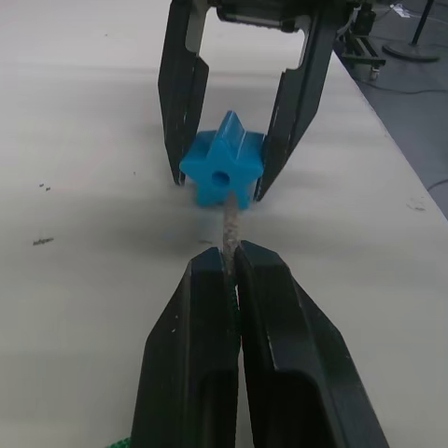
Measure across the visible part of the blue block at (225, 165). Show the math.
Physical size ≈ 3.7 cm
Endpoints: (201, 205), (246, 131)
Size in the image = sqrt((246 - 201)^2 + (205 - 131)^2) = 87 px
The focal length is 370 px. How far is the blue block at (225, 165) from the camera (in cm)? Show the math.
Distance from the camera = focal length * physical size / size in the image = 370 * 3.7 / 87 = 15.7 cm
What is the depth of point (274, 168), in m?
0.144
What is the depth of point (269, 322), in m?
0.067
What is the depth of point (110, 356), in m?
0.107
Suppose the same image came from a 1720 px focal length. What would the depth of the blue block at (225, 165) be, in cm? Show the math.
Distance from the camera = focal length * physical size / size in the image = 1720 * 3.7 / 87 = 73.1 cm
